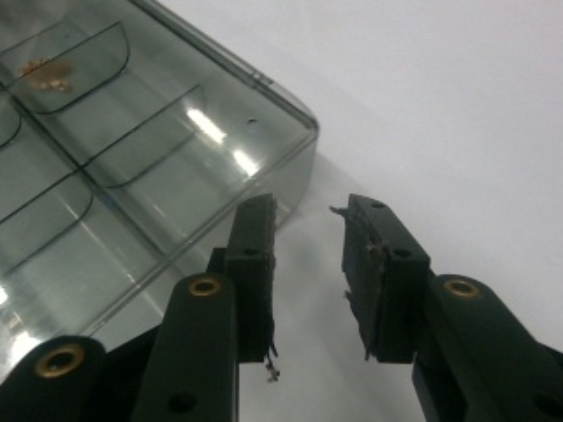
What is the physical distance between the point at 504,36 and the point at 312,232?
17.1 centimetres

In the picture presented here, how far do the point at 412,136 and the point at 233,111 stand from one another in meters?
0.087

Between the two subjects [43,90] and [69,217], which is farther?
[43,90]

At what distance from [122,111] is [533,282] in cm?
19.5

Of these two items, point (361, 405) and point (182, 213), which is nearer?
point (361, 405)

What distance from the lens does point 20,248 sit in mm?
149

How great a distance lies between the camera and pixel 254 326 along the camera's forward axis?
7.6 cm

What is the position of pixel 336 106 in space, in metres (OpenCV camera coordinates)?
(0.027, -0.052, 0.191)

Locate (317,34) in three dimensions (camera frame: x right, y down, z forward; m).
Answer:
(0.020, -0.100, 0.217)

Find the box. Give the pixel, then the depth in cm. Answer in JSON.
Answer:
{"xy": [74, 166], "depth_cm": 16.8}

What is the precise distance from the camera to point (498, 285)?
14.9 centimetres

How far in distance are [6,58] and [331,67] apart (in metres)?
0.174

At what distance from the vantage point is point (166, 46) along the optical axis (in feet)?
0.678

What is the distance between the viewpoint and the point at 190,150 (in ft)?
0.570

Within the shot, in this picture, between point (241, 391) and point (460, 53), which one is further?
point (460, 53)

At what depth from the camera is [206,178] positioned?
16.7cm

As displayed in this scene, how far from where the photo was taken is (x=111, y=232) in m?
0.153

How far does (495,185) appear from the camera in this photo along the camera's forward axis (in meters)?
0.171
